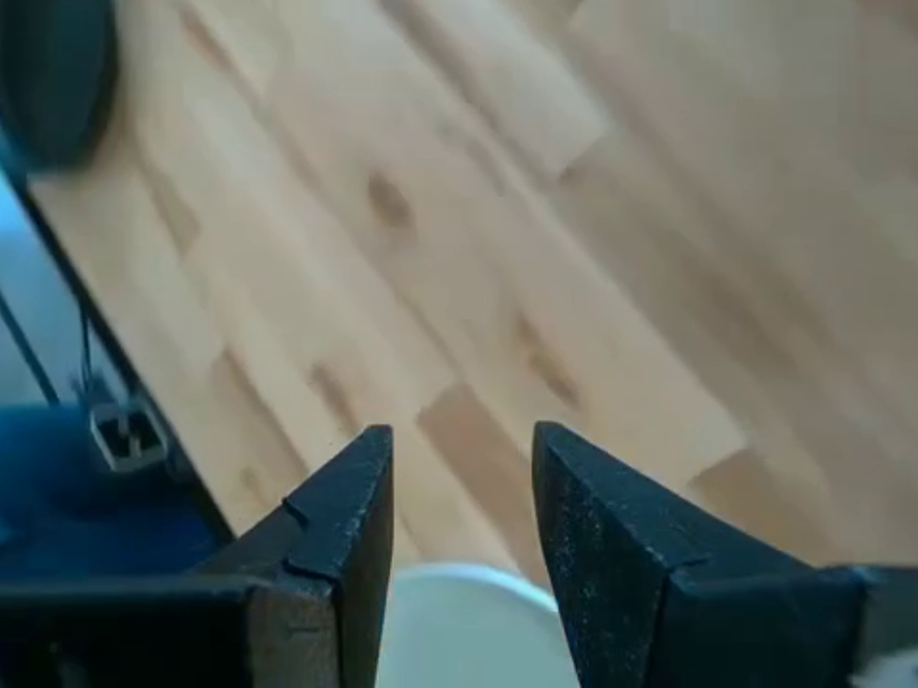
| jaw tips to the off-white plate @ [456, 597] forward along the gripper's axis | 17.1 cm. |
